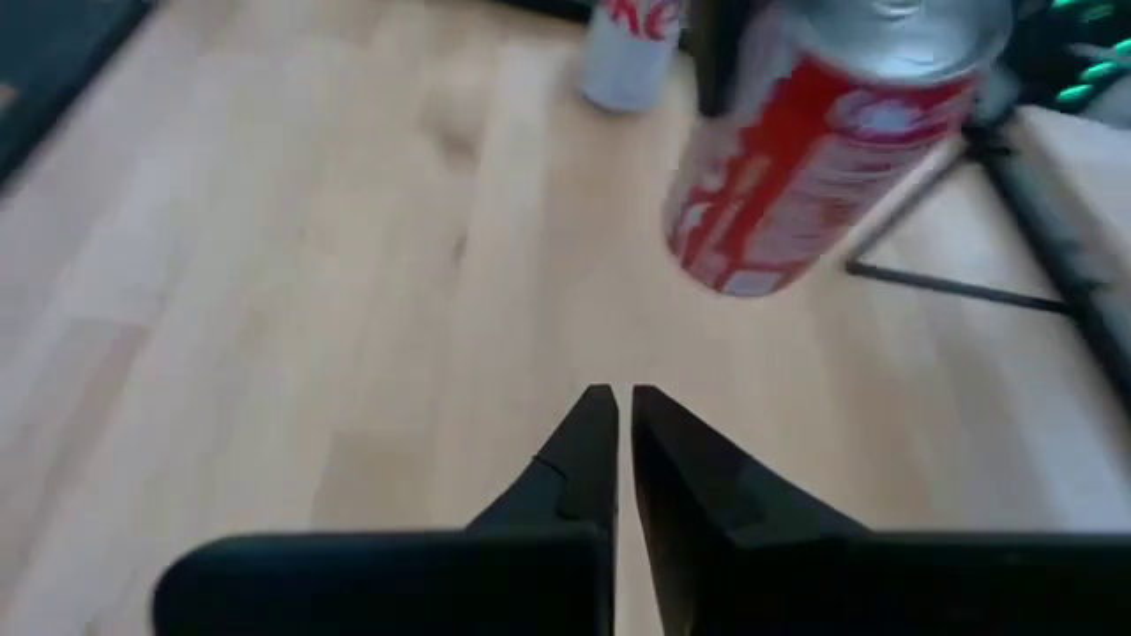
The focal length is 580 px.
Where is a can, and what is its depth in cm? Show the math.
Location: (622, 96)
Edge pixels: (585, 46), (673, 60)
Size in pixels = √((673 - 585)² + (60 - 46)²) = 89 px
Physical size ≈ 6.5 cm
Distance = focal length × physical size / size in pixels = 580 × 6.5 / 89 = 42.4 cm
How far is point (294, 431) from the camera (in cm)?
26.4
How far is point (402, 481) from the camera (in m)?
0.26
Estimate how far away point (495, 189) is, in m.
0.38
